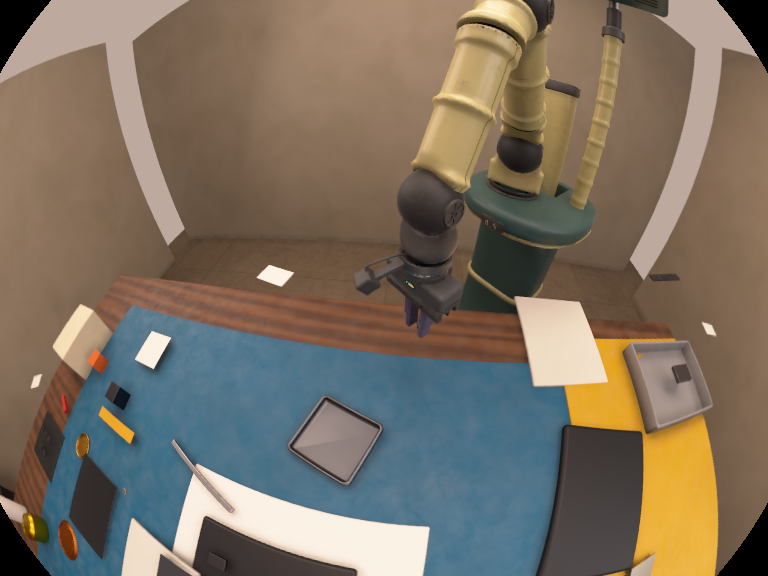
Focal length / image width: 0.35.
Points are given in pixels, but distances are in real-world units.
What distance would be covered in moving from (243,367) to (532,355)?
637 mm

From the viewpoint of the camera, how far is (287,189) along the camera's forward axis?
1.81 metres

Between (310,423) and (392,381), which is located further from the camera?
(392,381)

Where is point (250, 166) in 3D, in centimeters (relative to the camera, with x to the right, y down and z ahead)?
(-100.8, -91.8, 168.4)

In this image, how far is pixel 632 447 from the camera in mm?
303

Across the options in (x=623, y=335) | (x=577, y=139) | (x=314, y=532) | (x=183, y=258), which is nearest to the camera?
(x=314, y=532)

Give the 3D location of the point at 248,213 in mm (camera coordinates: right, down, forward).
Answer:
(-1153, -634, 1996)

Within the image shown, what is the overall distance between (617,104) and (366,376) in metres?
2.09

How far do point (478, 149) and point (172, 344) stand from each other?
0.78 meters

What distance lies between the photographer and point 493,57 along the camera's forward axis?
0.569 ft

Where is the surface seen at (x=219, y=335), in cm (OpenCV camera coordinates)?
(-41.0, 11.8, 56.7)

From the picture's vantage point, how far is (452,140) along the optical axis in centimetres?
22.3

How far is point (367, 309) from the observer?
632 millimetres

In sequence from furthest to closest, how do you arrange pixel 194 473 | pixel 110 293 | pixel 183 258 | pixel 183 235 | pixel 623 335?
1. pixel 183 235
2. pixel 183 258
3. pixel 110 293
4. pixel 623 335
5. pixel 194 473

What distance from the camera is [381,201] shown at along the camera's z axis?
1798 mm

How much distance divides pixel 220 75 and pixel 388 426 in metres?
2.18

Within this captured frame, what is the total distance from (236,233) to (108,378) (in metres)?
1.98

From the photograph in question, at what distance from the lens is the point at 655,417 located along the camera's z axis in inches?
12.20

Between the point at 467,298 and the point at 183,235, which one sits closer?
the point at 467,298

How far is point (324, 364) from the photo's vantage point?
1.708 feet

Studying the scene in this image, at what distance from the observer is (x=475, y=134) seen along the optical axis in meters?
0.22

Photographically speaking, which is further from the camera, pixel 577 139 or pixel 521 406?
pixel 577 139

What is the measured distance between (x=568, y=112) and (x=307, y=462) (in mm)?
944
